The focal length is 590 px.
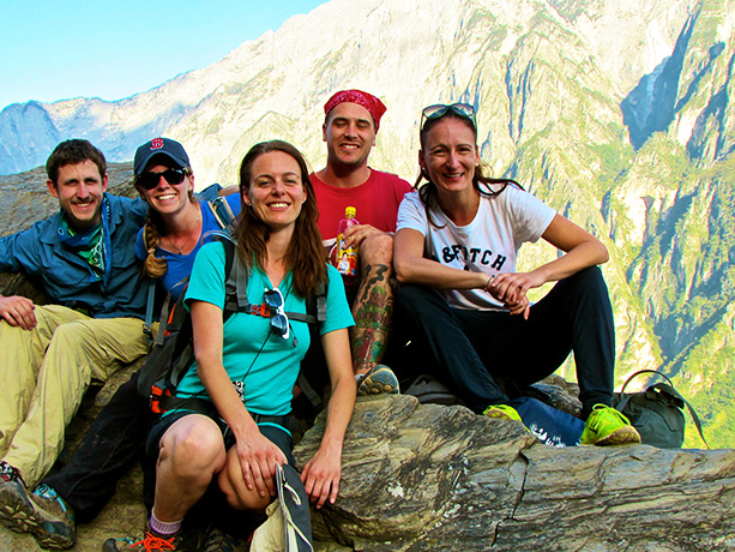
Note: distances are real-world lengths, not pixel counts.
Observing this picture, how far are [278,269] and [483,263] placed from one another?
2.45 m

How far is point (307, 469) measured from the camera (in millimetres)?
4241

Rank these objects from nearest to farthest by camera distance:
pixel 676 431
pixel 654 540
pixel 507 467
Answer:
1. pixel 654 540
2. pixel 507 467
3. pixel 676 431

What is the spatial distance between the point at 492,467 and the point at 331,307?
177 cm

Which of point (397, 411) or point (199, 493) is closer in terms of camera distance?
point (199, 493)

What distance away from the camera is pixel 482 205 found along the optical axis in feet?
20.4

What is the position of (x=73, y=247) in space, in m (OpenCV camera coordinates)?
(-3.31, -0.32, 6.51)

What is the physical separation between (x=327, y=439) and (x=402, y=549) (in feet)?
3.04

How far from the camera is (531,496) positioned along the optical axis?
4339 millimetres

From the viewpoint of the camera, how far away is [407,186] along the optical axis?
759cm

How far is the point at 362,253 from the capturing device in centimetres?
619

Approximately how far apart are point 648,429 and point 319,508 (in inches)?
125

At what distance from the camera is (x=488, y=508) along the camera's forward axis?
4.33 metres

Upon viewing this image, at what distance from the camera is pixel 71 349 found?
18.0 ft

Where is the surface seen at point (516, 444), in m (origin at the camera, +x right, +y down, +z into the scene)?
(1.20, 1.36, 4.81)

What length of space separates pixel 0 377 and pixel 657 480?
559 centimetres

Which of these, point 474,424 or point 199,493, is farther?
point 474,424

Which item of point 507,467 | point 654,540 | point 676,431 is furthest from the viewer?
point 676,431

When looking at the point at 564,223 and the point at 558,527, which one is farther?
the point at 564,223

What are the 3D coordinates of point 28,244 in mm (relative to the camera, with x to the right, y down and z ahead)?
(-3886, -365, 6598)

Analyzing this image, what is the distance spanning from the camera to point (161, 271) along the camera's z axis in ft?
19.7

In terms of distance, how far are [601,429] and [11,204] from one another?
8.48 metres

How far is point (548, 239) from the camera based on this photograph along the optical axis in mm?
6327
